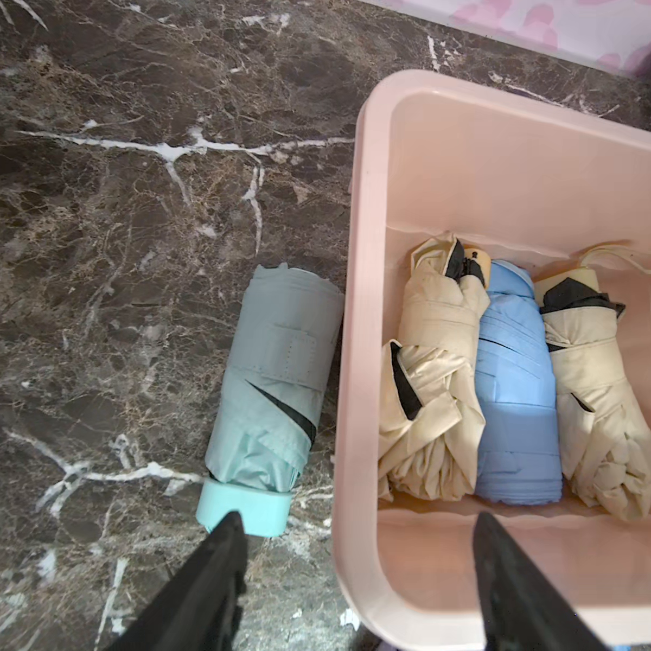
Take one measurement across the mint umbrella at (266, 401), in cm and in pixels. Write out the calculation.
Real size ≈ 6.4 cm
Endpoints: (221, 391), (320, 413)
Apparent size = √((320 − 221)² + (413 − 391)²) = 101 px
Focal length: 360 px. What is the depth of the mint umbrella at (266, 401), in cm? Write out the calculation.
Distance from the camera = focal length × real size / apparent size = 360 × 6.4 / 101 = 22.8 cm
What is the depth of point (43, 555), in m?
0.213
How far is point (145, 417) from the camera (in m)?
0.241
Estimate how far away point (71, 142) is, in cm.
27.1
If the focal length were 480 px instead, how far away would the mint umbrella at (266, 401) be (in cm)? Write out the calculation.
Distance from the camera = focal length × real size / apparent size = 480 × 6.4 / 101 = 30.4 cm
